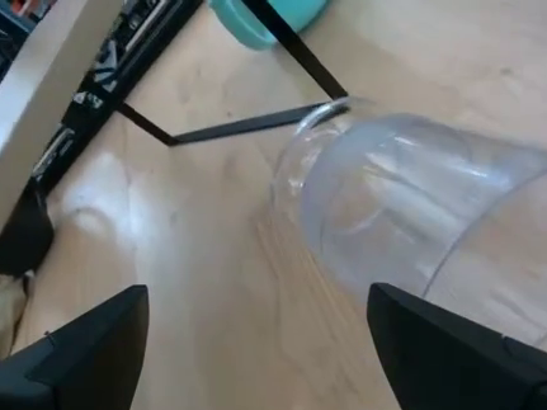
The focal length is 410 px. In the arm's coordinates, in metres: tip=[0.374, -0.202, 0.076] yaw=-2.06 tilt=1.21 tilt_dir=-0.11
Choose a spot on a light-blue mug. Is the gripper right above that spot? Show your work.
Light-blue mug: at (250, 31)
Spot straight below the gripper: (403, 383)
Error right in the image ≈ -0.014 m
Error up in the image ≈ 0.232 m
Image right, in the arm's axes = (cos(yaw), sin(yaw)) = (cos(-2.06), sin(-2.06)) = (-0.470, -0.883)
Image up, in the arm's axes = (-sin(yaw), cos(yaw)) = (0.883, -0.470)
Move = error right * image right + error up * image up = -0.014 * (-0.470, -0.883) + 0.232 * (0.883, -0.470) = (0.211, -0.097) m
Goal = tip + move = (0.374, -0.202) + (0.211, -0.097) = (0.585, -0.299) m
Length of the move = sqrt(0.211^2 + (-0.097)^2) = 0.232 m
Lined up (within 0.02 m)? 0.232 >= 0.02, so no
